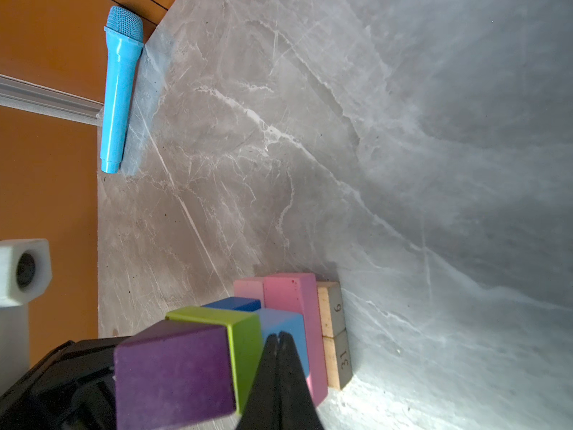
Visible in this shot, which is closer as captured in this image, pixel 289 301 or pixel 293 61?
pixel 289 301

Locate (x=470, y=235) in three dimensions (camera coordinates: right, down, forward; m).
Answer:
(0.078, 0.008, 0.105)

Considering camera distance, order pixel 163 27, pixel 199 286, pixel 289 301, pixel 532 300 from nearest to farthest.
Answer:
1. pixel 532 300
2. pixel 289 301
3. pixel 199 286
4. pixel 163 27

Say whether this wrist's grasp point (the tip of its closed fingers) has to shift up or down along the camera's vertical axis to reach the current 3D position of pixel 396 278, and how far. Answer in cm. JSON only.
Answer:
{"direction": "up", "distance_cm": 1.8}

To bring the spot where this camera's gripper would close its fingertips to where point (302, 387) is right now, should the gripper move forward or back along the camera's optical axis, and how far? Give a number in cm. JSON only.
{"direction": "back", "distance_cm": 2.7}

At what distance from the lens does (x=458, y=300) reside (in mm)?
108

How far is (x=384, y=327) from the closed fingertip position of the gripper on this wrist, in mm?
64

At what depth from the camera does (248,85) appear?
19.8cm

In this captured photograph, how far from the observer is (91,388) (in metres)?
0.14

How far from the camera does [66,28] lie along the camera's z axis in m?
0.35

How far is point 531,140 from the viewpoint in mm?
93

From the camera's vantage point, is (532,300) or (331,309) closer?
(532,300)

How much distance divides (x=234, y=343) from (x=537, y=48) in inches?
6.05

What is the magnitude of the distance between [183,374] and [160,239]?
257 mm

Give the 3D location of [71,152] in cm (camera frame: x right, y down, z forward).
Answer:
(-50.0, -13.6, 54.1)

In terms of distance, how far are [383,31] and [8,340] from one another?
10.22 inches

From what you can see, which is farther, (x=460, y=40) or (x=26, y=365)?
(x=26, y=365)

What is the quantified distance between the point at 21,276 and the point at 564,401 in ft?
0.81

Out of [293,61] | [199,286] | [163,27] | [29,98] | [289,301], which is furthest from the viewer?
[29,98]

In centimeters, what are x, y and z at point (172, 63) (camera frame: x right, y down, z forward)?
(-14.0, -17.4, 28.9)

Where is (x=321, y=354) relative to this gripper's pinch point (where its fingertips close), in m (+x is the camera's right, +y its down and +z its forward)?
(0.023, 0.022, 0.037)

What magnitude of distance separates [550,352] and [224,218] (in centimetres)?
20.4

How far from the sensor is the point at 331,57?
0.15 metres

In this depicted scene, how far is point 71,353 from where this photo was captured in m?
0.14

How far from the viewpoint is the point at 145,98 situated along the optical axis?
34.8cm

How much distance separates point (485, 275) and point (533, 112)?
0.199 feet

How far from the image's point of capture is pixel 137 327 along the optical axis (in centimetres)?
36.4
